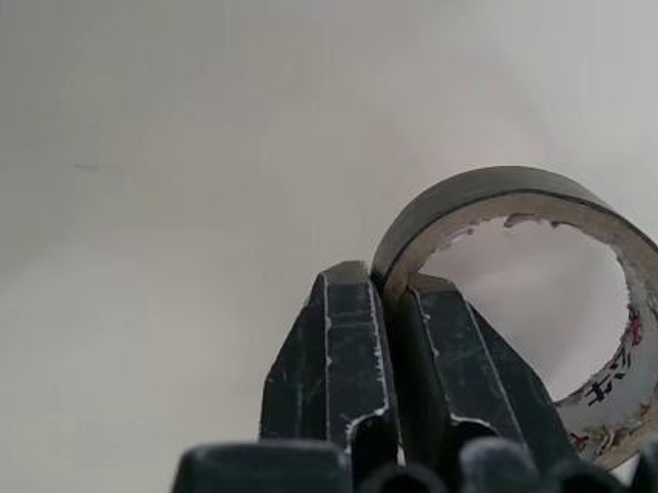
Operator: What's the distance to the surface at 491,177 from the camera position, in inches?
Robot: Close to 4.2 in.
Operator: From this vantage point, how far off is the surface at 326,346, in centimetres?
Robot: I'd say 7.6 cm.
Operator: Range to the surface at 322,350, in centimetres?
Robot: Looks like 7.6 cm.
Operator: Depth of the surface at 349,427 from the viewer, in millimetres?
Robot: Roughly 62 mm.
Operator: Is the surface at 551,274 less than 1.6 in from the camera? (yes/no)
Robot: no
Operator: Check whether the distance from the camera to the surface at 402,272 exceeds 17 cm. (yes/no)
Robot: no
